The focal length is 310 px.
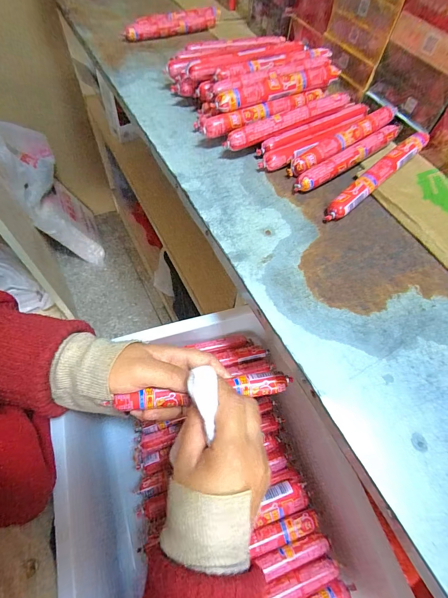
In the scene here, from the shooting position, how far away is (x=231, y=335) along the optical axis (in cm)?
38.9

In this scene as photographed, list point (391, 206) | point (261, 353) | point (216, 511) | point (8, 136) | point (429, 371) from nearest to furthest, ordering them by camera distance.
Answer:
point (216, 511) → point (429, 371) → point (391, 206) → point (261, 353) → point (8, 136)

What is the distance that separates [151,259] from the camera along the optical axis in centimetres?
121.8

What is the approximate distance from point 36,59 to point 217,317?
1010 mm

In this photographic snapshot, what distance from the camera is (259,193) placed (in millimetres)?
318

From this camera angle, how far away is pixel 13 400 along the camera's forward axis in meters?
0.261

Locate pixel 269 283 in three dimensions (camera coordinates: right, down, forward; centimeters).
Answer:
(3.8, -1.3, 25.9)

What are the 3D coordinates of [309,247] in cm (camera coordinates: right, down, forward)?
(7.9, -4.7, 28.3)

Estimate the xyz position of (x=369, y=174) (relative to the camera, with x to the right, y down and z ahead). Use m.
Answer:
(0.145, -0.124, 0.306)

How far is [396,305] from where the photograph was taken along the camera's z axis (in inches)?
10.08

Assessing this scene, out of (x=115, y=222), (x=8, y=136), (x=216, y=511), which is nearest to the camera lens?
(x=216, y=511)

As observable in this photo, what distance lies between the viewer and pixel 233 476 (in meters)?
0.201

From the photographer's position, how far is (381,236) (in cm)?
29.8

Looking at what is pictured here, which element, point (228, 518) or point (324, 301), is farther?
point (324, 301)

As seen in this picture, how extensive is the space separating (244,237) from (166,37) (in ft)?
1.449

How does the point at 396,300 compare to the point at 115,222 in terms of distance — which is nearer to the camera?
the point at 396,300

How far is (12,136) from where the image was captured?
0.864m

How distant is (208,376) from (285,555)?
8.20 inches

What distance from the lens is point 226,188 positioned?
318 mm

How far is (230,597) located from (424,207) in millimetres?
363

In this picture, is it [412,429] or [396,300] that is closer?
[412,429]

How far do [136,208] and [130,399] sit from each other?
1.018 meters

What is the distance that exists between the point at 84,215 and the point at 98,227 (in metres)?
0.076
